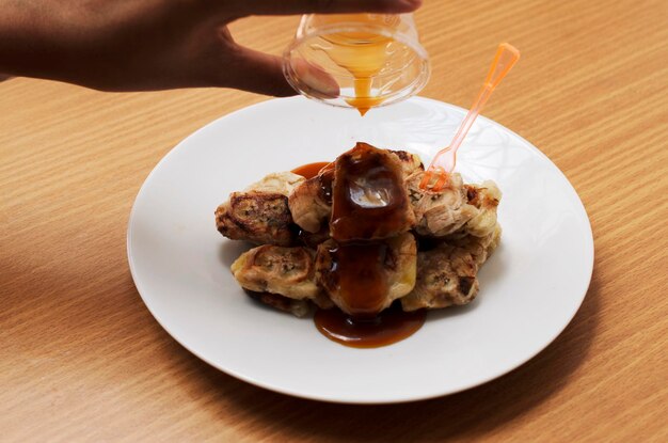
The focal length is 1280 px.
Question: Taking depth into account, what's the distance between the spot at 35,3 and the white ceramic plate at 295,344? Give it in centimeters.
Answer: ~20.2cm

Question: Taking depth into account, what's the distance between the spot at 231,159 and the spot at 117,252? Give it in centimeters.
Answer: ~8.3cm

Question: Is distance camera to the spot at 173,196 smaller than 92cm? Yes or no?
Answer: yes

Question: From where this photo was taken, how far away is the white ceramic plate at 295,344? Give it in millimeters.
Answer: Around 590mm.

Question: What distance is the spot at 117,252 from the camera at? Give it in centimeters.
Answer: Around 67.4cm.

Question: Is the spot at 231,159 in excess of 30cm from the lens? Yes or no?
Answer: yes

